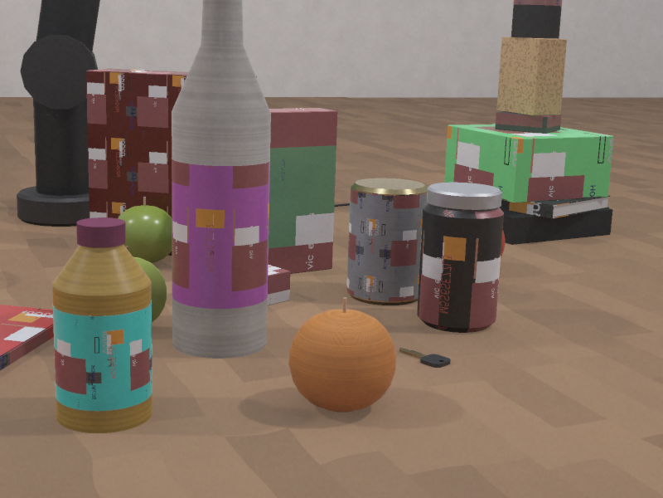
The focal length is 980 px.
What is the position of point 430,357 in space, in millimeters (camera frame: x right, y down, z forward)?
(78, 85, 769)

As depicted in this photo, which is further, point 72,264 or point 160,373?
point 160,373

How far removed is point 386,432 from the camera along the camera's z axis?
0.631m

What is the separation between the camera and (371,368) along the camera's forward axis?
2.077 feet

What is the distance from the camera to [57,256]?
106.2cm

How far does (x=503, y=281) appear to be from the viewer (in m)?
1.018

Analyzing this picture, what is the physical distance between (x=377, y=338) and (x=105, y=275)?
0.587ft

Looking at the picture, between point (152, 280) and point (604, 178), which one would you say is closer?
point (152, 280)

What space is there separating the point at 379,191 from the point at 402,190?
21mm

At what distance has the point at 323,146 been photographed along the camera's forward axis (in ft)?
3.309

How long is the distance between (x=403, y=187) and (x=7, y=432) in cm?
43.1

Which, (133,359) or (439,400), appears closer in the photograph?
(133,359)

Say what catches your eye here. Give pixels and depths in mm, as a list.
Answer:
- box [302,188]: 1005 mm

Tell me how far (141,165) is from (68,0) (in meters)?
0.256

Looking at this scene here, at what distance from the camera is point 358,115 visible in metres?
2.804

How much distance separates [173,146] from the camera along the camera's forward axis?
0.744 metres

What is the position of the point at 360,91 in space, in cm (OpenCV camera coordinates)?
(10.2, -56.3, 350.8)

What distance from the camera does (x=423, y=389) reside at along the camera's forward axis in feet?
2.324
